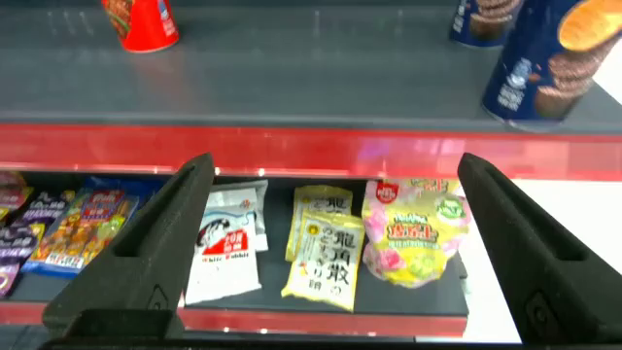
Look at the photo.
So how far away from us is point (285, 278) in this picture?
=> 61.1 centimetres.
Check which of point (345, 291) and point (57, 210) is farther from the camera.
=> Point (57, 210).
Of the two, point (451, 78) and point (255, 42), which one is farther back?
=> Point (255, 42).
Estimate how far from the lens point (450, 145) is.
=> 25.8 centimetres.
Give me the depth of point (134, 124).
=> 25.6 centimetres.
